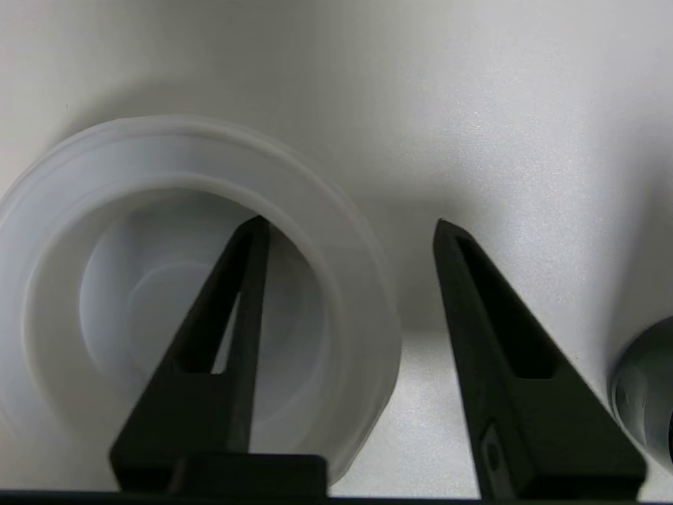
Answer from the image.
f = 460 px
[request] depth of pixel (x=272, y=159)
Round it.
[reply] 13cm
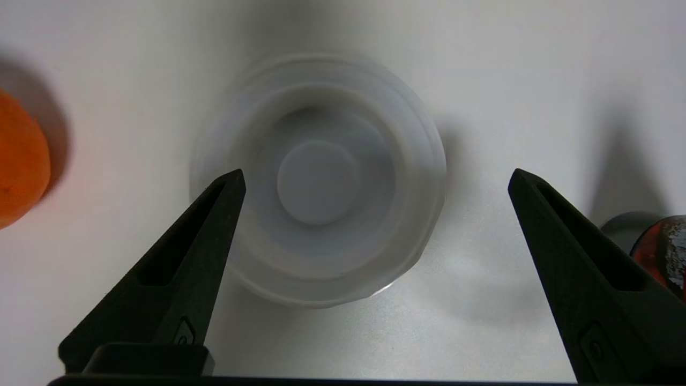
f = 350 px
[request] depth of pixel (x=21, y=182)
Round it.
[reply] 14cm
